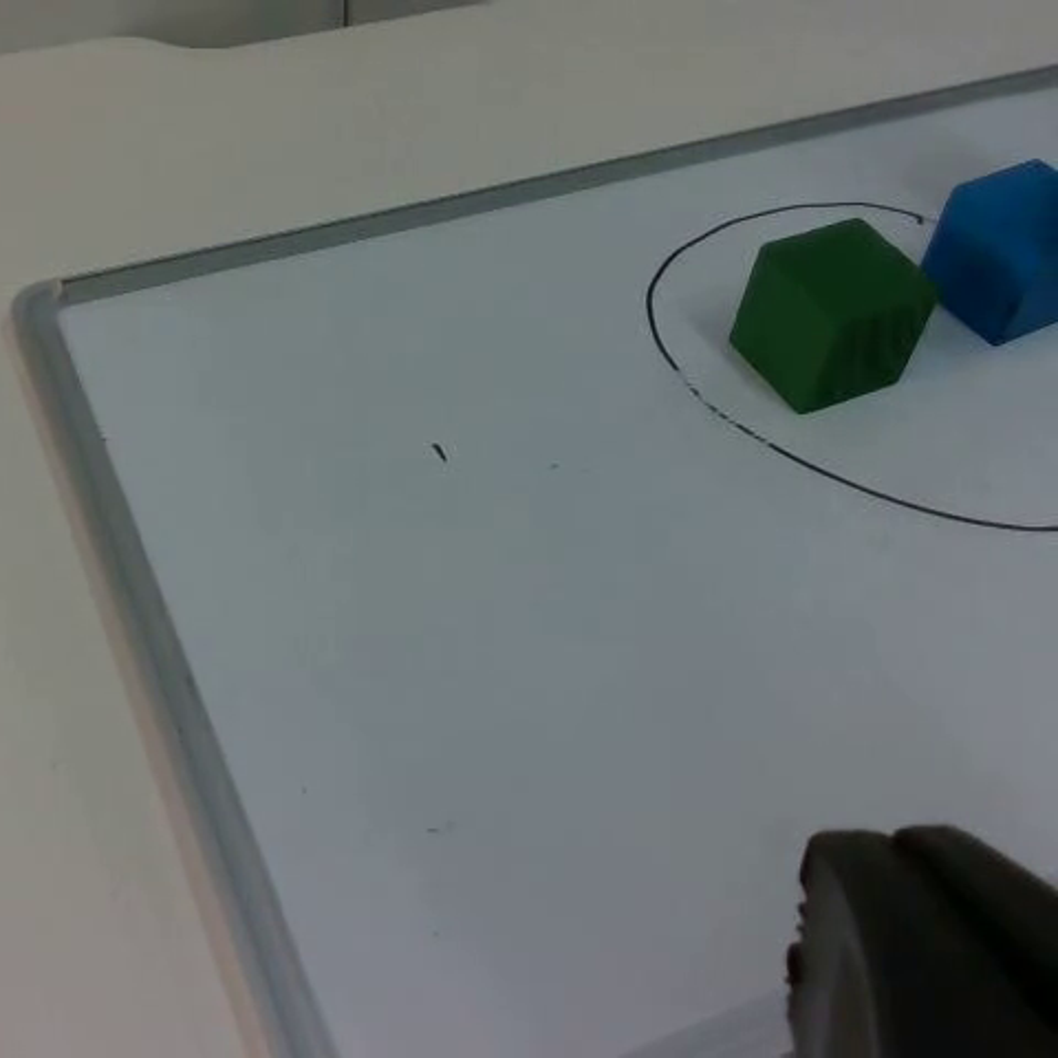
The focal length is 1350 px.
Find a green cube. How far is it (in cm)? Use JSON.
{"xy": [834, 309], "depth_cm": 50.9}
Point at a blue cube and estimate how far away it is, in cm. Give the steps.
Location: (992, 258)
Opposite edges: (989, 177), (989, 340)
Apparent size = 340 - 177 = 163 px
Actual size: about 6.6 cm
Depth = focal length * actual size / apparent size = 1350 * 6.6 / 163 = 54.7 cm
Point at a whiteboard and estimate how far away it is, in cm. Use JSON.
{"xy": [536, 627], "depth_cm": 47.2}
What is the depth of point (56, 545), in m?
0.49
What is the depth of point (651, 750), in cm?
44.0
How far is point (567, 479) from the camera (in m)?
0.52
